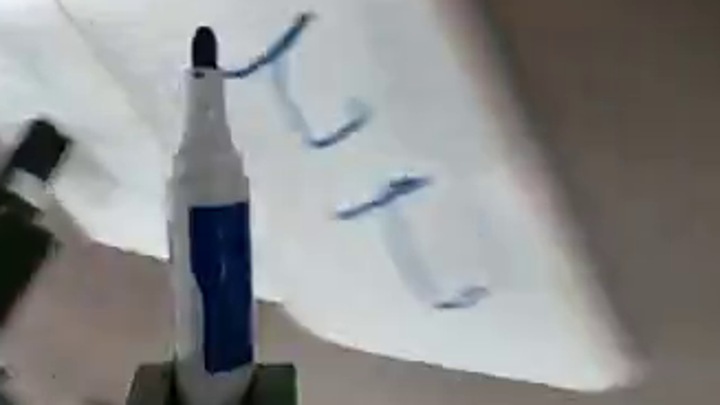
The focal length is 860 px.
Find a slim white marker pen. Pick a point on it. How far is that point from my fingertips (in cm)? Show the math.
Where the fingertips would meet: pixel (222, 399), depth ≈ 15.6 cm
Slim white marker pen: pixel (210, 216), depth ≈ 13.8 cm
Ahead = object depth - fingertip depth = 13.8 - 15.6 = -1.8 cm
Right of the fingertips ≈ -0.1 cm
Down from the fingertips ≈ -3.6 cm
Distance = sqrt(ahead^2 + right^2 + down^2) = sqrt((-1.8)^2 + (-0.1)^2 + (-3.6)^2) = 4.0 cm
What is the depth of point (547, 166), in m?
0.215
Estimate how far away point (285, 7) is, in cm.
21.4
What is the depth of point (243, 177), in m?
0.144
